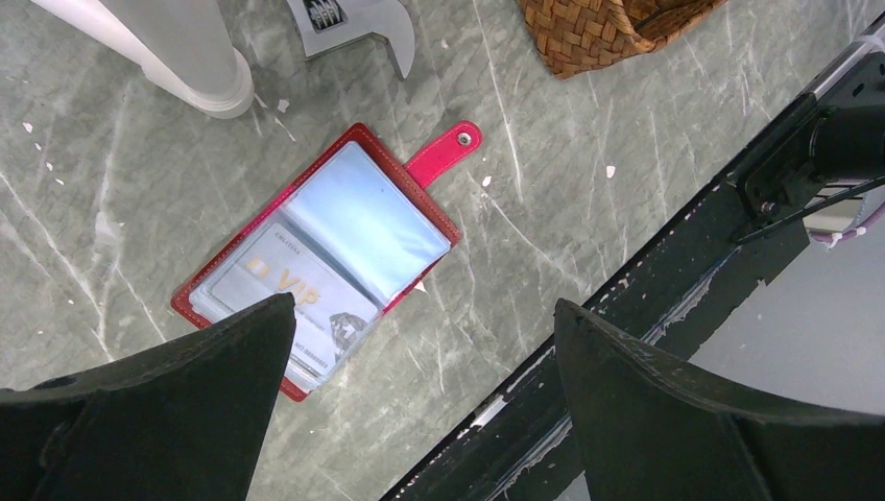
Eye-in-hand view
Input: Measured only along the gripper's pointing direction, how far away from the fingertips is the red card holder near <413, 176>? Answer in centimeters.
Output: Approx. 14.8 cm
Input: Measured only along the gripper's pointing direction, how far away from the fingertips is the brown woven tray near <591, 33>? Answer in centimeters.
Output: Approx. 18.2 cm
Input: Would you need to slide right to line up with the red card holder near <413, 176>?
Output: No
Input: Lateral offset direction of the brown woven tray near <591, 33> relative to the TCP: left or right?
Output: Right
